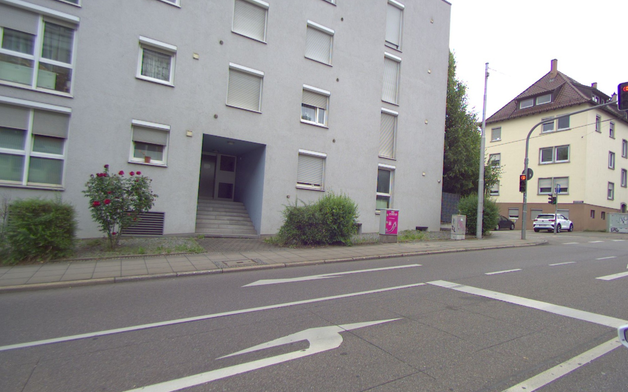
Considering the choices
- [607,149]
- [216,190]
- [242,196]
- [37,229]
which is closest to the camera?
[37,229]

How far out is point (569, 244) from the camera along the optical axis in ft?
46.8

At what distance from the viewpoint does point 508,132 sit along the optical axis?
35034 mm

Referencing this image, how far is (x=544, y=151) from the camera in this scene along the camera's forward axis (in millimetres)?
34957

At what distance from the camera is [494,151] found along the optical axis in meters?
36.3

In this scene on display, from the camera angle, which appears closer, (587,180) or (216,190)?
(216,190)

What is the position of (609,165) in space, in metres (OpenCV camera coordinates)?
(29.22, -2.89, 32.18)

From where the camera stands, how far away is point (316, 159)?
14.7 metres

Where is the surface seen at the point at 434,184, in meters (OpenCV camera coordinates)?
(6.82, -0.64, 18.48)

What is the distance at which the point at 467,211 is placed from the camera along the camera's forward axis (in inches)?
659

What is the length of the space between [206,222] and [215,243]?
2351 millimetres

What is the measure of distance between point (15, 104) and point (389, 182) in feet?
48.0

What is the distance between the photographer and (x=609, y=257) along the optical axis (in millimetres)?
10032

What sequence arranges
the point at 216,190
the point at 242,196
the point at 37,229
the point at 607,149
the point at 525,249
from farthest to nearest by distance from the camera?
the point at 607,149 > the point at 216,190 > the point at 242,196 > the point at 525,249 > the point at 37,229

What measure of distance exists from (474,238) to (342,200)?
710 centimetres

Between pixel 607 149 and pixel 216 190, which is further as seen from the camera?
pixel 607 149

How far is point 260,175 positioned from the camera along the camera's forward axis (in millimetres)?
13282

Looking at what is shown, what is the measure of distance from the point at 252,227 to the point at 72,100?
7.19 m

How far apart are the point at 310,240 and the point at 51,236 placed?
714 centimetres

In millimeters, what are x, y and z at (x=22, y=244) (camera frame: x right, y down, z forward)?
(-6624, 1057, 7478)

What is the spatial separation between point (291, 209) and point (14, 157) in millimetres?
8245

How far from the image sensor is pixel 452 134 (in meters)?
19.5

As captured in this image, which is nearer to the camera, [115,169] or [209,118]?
[115,169]
